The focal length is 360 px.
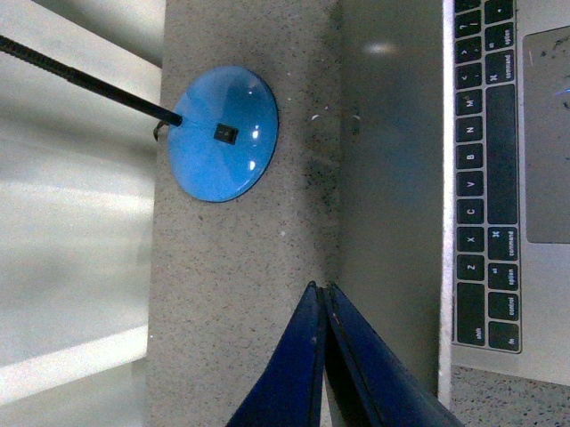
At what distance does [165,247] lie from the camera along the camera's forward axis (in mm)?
401

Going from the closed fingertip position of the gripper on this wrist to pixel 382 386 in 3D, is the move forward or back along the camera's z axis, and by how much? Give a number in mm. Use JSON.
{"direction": "back", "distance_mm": 38}

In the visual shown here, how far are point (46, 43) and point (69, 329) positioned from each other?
0.871ft

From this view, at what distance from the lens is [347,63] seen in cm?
29.5

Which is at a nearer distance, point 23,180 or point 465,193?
point 465,193

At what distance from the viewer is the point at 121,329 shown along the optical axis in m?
0.377

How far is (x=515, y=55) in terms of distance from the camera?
0.766 feet

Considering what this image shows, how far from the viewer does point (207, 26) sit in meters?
0.392

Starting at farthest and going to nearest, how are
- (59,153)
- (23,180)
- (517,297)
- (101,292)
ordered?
(101,292)
(59,153)
(23,180)
(517,297)

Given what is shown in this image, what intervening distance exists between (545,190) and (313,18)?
0.238 m

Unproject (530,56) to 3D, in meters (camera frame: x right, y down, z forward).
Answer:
(0.159, -0.105, 0.228)

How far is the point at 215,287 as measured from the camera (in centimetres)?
36.0

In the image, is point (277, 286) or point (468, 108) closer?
point (468, 108)

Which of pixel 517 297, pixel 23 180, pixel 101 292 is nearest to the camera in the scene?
pixel 517 297

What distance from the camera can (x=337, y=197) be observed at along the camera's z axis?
29.8cm

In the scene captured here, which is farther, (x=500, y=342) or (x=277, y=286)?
(x=277, y=286)

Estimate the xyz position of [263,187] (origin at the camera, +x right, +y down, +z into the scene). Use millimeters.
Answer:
(-21, -30, 338)

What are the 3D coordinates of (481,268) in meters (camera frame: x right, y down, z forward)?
(0.130, 0.033, 0.234)

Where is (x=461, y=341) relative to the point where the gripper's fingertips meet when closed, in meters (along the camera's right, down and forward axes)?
(0.110, 0.061, 0.136)

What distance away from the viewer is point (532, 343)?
0.218 metres

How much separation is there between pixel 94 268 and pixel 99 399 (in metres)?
0.142

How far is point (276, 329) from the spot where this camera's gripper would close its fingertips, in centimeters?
23.2

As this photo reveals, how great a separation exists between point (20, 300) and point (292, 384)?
0.352m

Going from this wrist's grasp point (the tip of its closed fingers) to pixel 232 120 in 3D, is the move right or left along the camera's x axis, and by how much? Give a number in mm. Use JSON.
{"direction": "left", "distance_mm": 58}

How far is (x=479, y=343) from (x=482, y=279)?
0.042m

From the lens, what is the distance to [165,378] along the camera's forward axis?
389mm

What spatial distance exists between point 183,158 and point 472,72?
265mm
